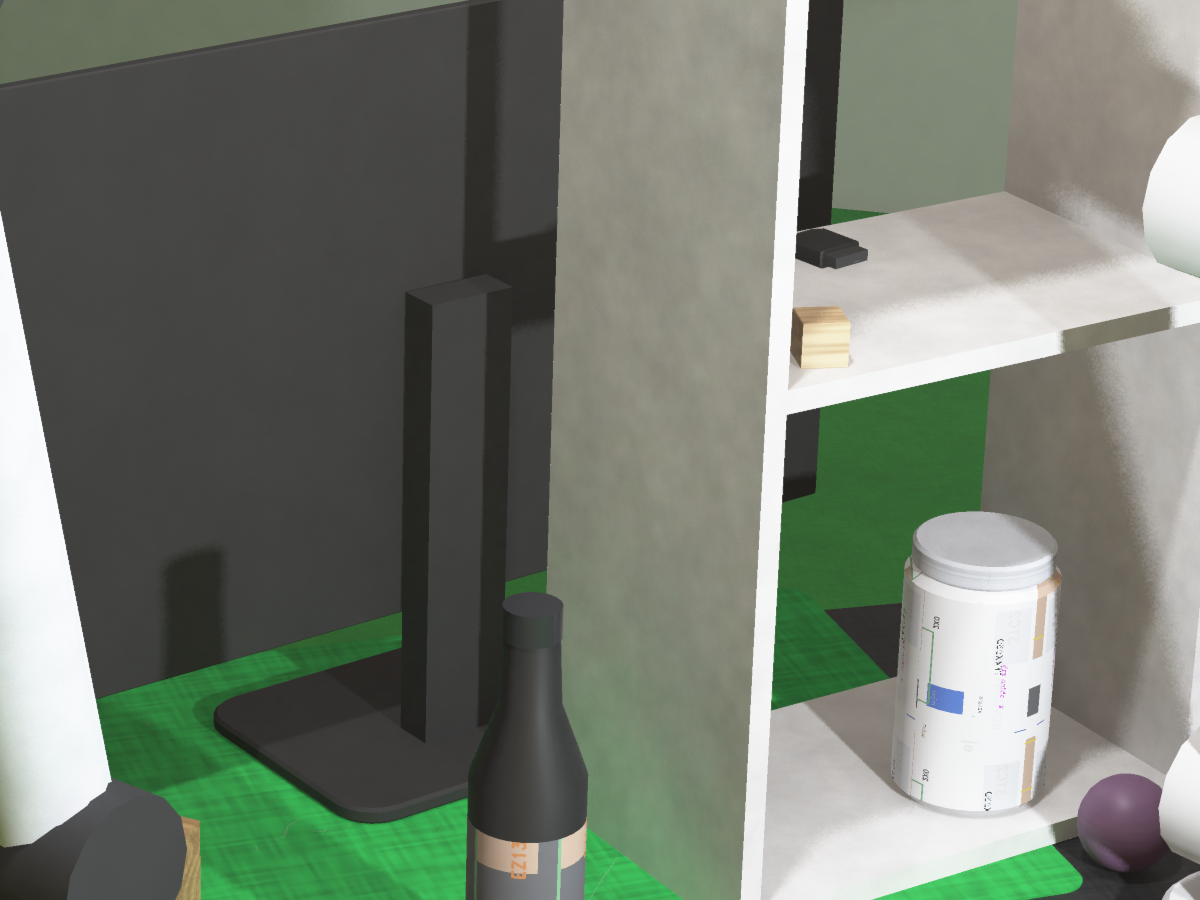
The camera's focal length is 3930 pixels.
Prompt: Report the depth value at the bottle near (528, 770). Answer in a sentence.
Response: The camera sees the bottle near (528, 770) at a depth of 1.94 m.

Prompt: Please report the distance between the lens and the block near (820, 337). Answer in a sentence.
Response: The camera sees the block near (820, 337) at a depth of 2.00 m.

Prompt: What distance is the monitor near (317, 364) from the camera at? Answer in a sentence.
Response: The z-distance from the camera to the monitor near (317, 364) is 2.17 m.

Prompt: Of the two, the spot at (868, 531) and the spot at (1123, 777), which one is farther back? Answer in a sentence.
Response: Between the spot at (868, 531) and the spot at (1123, 777), the object deeper in the scene is the spot at (868, 531).

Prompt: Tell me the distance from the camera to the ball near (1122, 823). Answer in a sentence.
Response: Relative to the camera, the ball near (1122, 823) sits at a depth of 2.15 m.

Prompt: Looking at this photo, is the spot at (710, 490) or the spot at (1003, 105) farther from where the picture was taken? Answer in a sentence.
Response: Seen from the camera, of the spot at (710, 490) and the spot at (1003, 105) the further one is the spot at (1003, 105).

